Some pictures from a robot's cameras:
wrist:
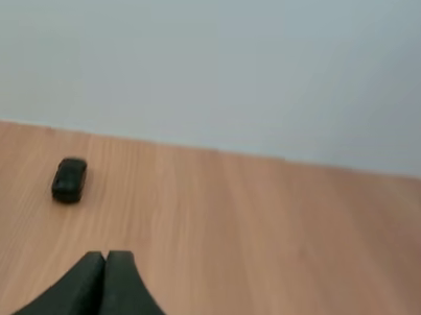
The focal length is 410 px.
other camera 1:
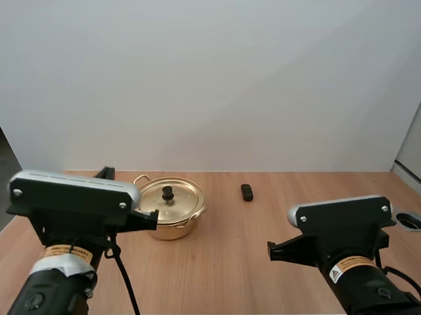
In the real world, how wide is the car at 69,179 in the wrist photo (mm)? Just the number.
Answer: 29
